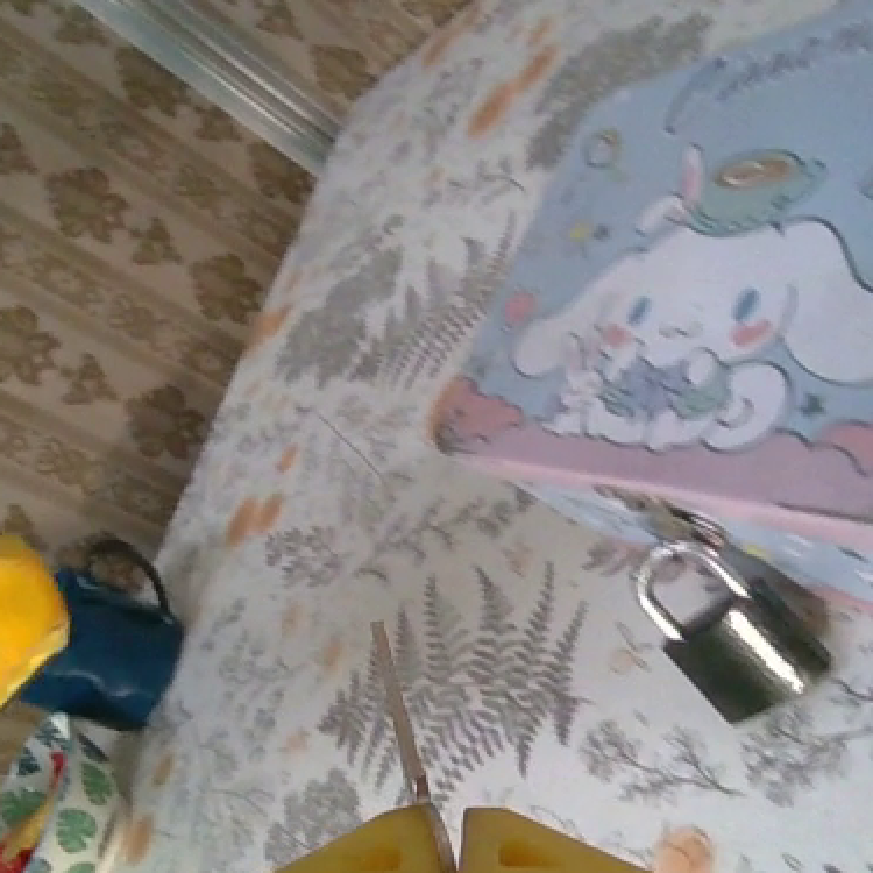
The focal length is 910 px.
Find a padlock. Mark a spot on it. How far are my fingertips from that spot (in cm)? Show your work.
Where the fingertips would meet: pixel (449, 862), depth ≈ 9.3 cm
Padlock: pixel (743, 650), depth ≈ 22.5 cm
Forward = object depth - fingertip depth = 22.5 - 9.3 = 13.2 cm
Right of the fingertips ≈ 7.5 cm
Down from the fingertips ≈ -0.2 cm
Straight-line distance = √(forward² + right² + down²) = √(13.2² + 7.5² + (-0.2)²) = 15.2 cm
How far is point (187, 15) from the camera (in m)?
0.796
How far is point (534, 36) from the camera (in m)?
0.562
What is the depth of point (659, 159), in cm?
24.8
